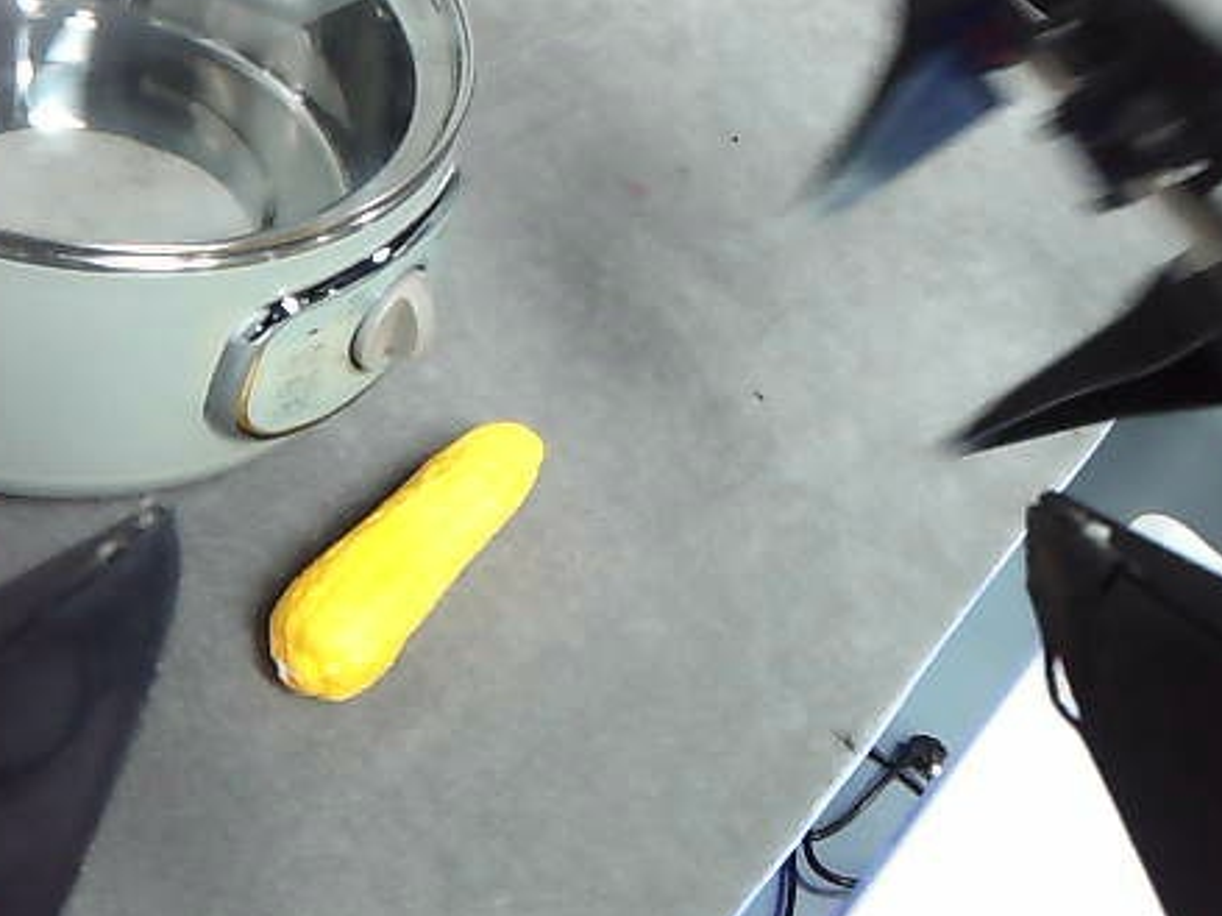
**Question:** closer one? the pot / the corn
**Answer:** the pot

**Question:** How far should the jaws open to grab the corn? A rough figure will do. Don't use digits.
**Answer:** four centimetres

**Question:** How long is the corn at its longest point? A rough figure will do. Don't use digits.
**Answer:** thirteen centimetres

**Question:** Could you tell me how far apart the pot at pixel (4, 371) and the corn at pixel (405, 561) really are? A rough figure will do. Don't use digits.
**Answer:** fourteen centimetres

